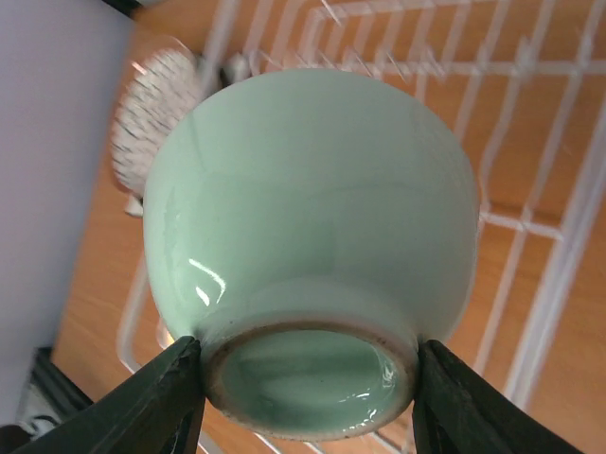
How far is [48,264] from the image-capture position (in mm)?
735

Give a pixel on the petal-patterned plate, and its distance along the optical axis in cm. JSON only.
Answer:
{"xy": [156, 104], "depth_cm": 50.7}

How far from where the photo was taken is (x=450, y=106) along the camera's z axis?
30.7 cm

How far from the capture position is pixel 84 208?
77.1 cm

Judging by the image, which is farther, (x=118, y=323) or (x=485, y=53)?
(x=118, y=323)

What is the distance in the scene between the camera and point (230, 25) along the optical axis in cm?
52.2

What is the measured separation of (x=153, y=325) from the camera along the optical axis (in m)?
0.508

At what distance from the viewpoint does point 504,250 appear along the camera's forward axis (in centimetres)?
26.4

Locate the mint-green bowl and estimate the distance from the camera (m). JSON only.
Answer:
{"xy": [312, 218], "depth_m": 0.086}

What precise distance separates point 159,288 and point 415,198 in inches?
2.82

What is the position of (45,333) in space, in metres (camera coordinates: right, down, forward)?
(-0.524, 0.221, 0.747)

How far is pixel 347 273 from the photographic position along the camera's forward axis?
85 millimetres

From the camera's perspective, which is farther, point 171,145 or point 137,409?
point 171,145

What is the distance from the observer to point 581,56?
25.5 cm

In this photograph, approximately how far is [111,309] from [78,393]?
0.156 meters

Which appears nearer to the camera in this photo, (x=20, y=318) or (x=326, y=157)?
(x=326, y=157)

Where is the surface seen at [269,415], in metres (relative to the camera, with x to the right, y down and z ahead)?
(-0.009, 0.050, 0.097)

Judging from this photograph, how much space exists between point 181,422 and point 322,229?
0.174ft

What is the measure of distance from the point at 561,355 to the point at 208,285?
0.812ft
